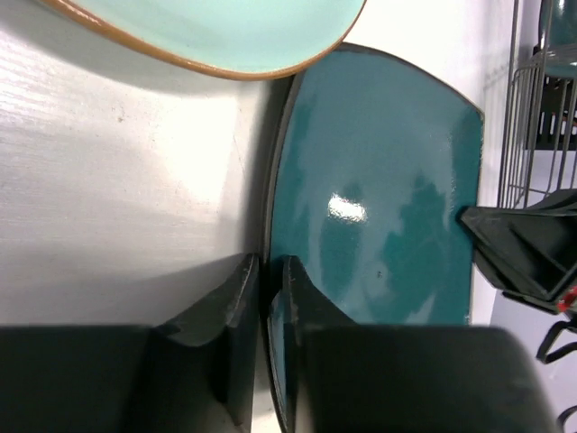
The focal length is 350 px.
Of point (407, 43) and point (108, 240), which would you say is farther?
point (407, 43)

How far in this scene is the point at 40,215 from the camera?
3.43 inches

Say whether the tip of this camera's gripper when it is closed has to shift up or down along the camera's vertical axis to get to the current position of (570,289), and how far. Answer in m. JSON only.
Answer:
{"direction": "down", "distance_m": 0.027}

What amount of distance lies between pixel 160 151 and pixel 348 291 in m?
0.110

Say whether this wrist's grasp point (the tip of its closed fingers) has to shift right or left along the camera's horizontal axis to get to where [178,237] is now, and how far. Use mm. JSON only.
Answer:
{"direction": "left", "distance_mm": 30}

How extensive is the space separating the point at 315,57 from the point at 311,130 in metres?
0.033

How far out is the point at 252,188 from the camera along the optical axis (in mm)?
141

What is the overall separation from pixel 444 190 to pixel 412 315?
0.082 meters

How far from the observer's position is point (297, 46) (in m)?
0.114

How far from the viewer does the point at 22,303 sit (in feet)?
0.287

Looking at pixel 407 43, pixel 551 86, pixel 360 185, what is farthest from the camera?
pixel 551 86

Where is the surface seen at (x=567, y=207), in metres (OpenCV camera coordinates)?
(0.210, -0.011, 0.258)

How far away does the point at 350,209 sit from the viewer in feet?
0.551

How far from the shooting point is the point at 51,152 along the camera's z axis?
0.285 ft

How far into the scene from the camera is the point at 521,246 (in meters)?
0.242

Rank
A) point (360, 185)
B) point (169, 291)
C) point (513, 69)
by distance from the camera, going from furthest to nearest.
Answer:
point (513, 69), point (360, 185), point (169, 291)

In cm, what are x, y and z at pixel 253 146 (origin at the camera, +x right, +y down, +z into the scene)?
(-1.2, -3.0, 13.8)

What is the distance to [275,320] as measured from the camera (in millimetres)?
136

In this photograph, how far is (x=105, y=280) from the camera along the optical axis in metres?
0.102

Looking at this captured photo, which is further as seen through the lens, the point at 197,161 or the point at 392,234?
the point at 392,234

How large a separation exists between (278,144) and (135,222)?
0.201 feet

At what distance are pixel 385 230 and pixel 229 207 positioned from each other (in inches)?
3.69

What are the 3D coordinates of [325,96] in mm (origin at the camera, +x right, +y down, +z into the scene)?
(17, -53, 148)

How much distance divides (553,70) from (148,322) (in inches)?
21.78

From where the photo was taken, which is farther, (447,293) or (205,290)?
(447,293)

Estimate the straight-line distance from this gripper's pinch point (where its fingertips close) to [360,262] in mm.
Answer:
52

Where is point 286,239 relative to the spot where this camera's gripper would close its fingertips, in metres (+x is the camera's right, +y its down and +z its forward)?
(0.006, -0.010, -0.006)
